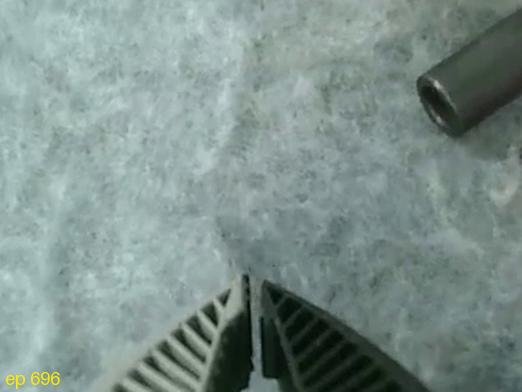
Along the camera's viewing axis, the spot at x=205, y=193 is 158 mm out.
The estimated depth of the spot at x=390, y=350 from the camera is 144 mm.
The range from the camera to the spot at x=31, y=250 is 161 mm.
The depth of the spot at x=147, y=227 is 158 mm.
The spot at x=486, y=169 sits 151 mm from the camera.
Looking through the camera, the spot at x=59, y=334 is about 155 mm away.
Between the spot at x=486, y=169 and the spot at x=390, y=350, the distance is 51 mm.
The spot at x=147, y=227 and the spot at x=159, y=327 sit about 25 mm from each other.
